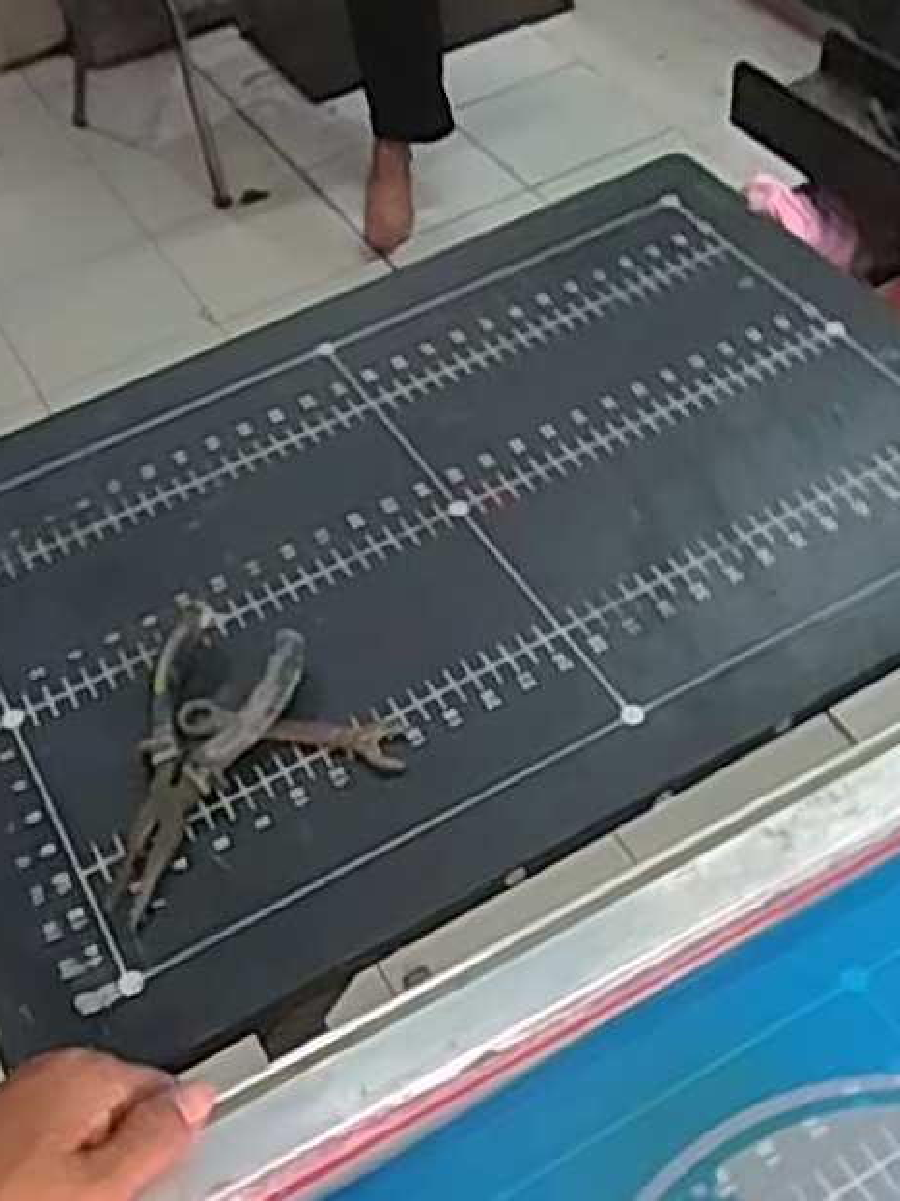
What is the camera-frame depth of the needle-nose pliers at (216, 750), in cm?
61.8
